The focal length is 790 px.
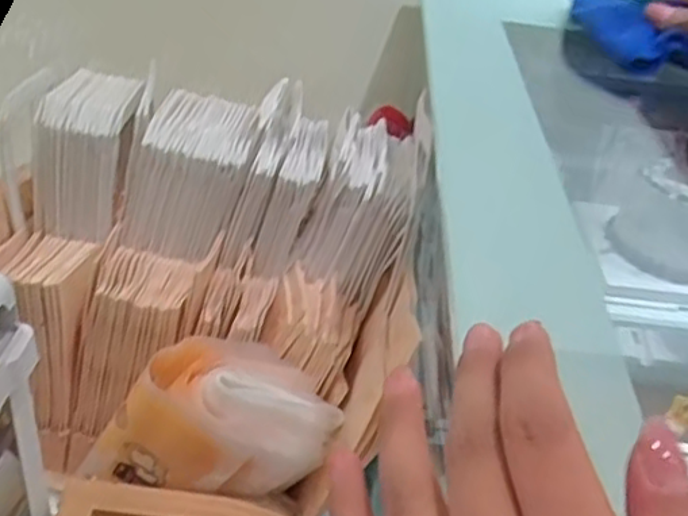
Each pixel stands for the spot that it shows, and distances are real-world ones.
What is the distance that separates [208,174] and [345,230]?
0.097 metres

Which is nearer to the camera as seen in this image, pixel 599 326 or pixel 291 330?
pixel 291 330

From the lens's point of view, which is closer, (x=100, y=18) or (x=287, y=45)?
(x=287, y=45)

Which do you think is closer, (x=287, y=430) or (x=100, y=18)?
(x=287, y=430)

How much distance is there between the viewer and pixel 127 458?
483 mm

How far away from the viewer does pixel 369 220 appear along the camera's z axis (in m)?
0.519

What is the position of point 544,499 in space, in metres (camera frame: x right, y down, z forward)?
(0.043, 0.051, 0.168)

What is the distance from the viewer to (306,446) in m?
0.465

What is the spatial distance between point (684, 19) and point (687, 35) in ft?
0.046

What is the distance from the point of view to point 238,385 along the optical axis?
455 millimetres

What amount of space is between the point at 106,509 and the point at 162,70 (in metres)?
0.877

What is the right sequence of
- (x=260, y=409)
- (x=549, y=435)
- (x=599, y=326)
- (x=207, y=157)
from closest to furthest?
(x=549, y=435)
(x=260, y=409)
(x=207, y=157)
(x=599, y=326)

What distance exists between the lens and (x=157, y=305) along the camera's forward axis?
1.626 ft

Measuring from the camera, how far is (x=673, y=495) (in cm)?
16.9

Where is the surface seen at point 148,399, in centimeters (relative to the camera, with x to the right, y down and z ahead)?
(-11.0, 7.9, 44.2)

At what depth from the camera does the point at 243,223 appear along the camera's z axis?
527mm

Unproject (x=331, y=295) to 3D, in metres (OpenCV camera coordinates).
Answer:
(-0.008, 0.025, 0.534)

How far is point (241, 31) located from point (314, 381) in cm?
64.6

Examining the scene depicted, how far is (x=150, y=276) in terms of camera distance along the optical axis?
1.722ft

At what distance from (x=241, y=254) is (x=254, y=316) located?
2.14 inches

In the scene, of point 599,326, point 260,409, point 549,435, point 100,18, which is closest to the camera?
point 549,435

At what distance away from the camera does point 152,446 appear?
468 millimetres

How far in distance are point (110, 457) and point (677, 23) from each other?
0.450m
